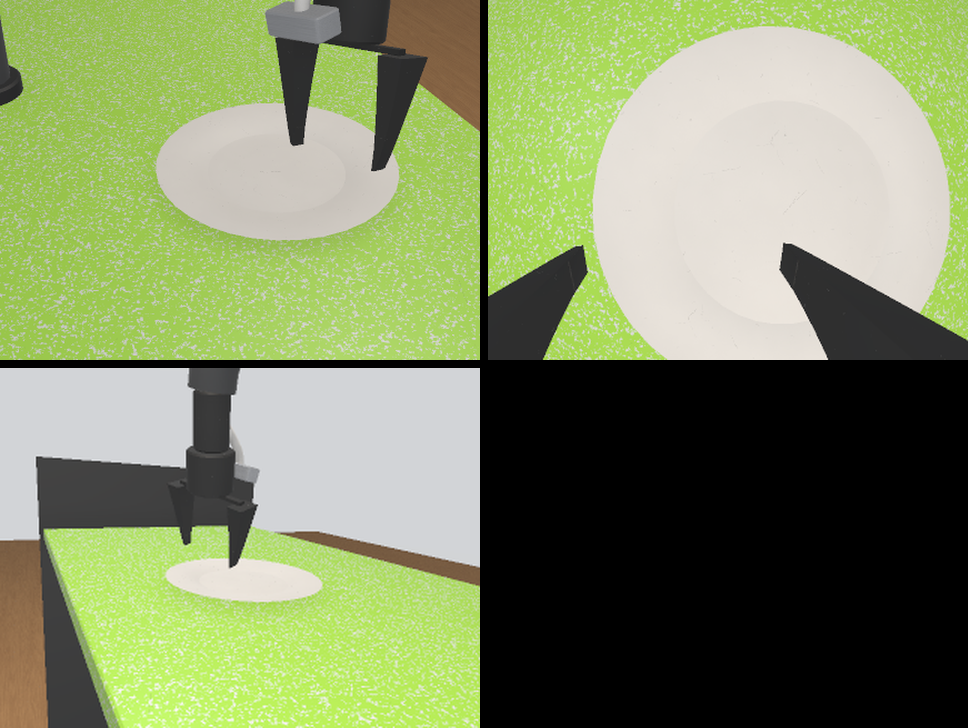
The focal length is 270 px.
Please report the distance between the lens and the plate at column 760, row 182. [cm] Format: JSON
Answer: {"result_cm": 16.5}
How far is the spot at column 943, row 110 from where the picture was taken in cm? Format: JSON
Answer: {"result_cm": 17.1}
I'm trying to tell which is farther from the camera, the spot at column 631, row 207 or the spot at column 547, row 44. Format: JSON
Answer: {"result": "spot at column 547, row 44"}
Checking: how far is the spot at column 648, row 169 from my camera right now in cm? Format: JSON
Answer: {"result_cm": 16.2}
Distance from camera to the spot at column 701, row 111: does it exceed 10 cm? Format: JSON
Answer: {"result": true}
Between the spot at column 648, row 169 and the plate at column 760, row 182, what's the distance in cm? Format: JSON
Answer: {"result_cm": 7.0}
From where this photo was taken, how far away is the spot at column 771, row 66 in cm? Format: JSON
Answer: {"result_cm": 16.5}
depth from camera for the spot at column 645, row 16
[cm] Format: JSON
Answer: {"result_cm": 18.4}
